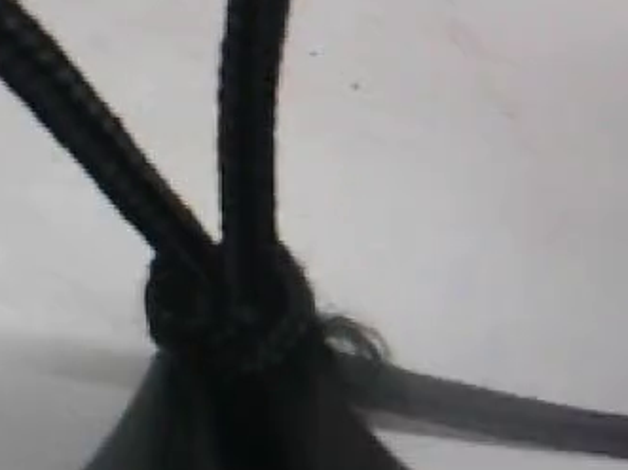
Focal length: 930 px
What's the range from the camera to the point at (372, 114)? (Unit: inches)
Roughly 8.5in from the viewpoint.
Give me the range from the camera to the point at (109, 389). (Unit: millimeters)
Approximately 189mm.
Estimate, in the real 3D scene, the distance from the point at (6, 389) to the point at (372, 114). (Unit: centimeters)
Just about 10.1cm.
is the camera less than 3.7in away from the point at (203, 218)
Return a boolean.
False
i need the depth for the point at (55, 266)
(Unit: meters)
The point at (55, 266) sits about 0.191m away.
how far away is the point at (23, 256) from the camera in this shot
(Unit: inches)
Close to 7.5in.
